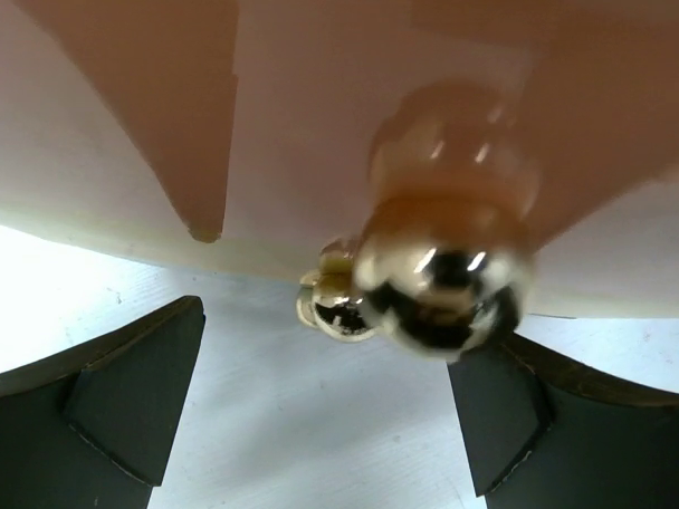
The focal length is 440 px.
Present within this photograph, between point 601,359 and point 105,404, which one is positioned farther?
point 601,359

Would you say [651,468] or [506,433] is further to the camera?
[506,433]

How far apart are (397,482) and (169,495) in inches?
5.02

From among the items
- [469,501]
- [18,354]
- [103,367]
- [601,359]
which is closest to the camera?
[103,367]

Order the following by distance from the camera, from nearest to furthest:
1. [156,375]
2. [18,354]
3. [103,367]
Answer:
[103,367] → [156,375] → [18,354]

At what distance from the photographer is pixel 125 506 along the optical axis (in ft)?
0.322

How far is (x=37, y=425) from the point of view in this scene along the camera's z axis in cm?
6.9

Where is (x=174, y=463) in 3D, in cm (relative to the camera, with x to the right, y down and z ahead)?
(-9.0, 11.5, 23.7)

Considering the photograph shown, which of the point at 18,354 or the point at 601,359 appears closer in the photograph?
the point at 18,354

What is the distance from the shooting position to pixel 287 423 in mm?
248

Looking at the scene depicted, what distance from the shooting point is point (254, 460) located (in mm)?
243

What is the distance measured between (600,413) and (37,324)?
10.55 inches

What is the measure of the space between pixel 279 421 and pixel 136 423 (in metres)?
0.155

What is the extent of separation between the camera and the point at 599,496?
66 millimetres

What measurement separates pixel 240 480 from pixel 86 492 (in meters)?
0.176

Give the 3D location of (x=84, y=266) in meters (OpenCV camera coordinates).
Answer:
(-0.144, 0.007, 0.244)

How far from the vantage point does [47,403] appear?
0.072m

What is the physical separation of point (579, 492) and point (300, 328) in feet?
0.639

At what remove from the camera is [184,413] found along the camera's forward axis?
24.1 centimetres

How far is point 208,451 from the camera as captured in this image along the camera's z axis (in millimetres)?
240

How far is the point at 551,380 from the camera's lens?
7.9 cm

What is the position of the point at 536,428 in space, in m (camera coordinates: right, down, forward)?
(0.036, 0.031, 0.079)

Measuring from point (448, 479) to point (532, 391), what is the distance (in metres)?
0.209
